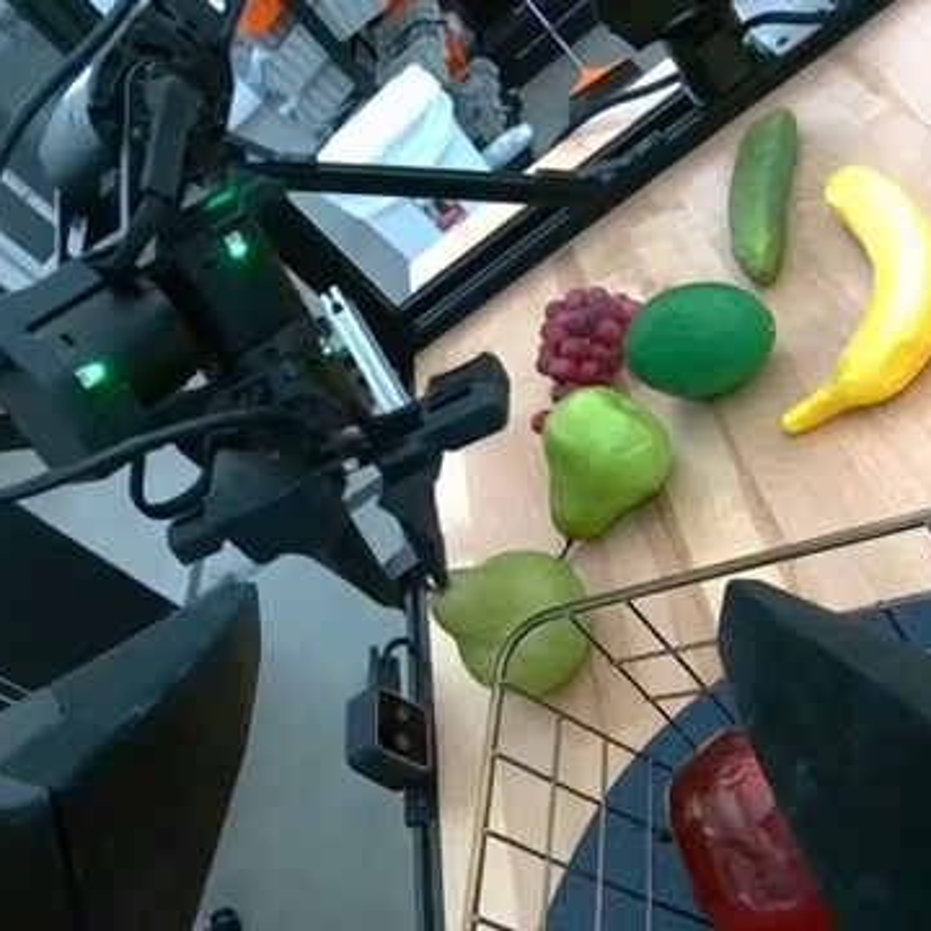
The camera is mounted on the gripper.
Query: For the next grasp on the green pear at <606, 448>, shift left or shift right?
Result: right
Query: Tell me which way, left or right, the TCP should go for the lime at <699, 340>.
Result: right
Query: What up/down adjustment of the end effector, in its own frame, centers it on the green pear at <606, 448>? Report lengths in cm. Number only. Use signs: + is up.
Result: -9.8
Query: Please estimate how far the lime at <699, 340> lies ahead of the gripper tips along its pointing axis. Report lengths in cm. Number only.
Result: 37.5
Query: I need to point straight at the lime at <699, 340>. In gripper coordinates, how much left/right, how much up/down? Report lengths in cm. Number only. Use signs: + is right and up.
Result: [15.5, -4.1]
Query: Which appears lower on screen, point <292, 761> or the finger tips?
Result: point <292, 761>
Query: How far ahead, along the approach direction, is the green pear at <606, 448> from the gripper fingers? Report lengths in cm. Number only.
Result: 34.9
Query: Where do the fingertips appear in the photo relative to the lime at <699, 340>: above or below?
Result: below
